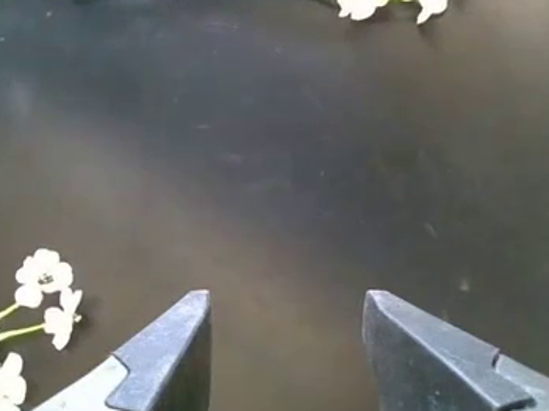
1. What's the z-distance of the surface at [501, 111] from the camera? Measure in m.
About 0.289 m
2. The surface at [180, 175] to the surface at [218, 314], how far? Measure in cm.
About 9.5 cm
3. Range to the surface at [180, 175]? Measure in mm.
About 326 mm
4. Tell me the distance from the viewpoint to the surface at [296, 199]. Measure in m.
About 0.301 m
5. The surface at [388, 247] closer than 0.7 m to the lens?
Yes
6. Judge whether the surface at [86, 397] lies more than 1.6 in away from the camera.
Yes
